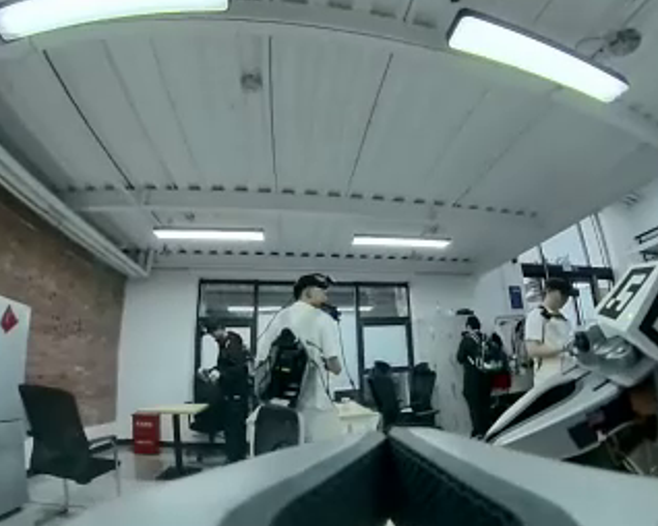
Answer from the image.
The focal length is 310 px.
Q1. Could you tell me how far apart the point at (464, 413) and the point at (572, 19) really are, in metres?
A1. ~4.908 metres

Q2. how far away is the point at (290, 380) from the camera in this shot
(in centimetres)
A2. ~168.7 centimetres

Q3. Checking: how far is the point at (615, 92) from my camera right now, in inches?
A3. ~50.9 inches

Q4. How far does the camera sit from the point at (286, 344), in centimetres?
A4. ~167.3 centimetres

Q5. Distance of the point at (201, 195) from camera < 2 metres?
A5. No

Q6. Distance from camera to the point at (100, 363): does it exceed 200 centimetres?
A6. Yes

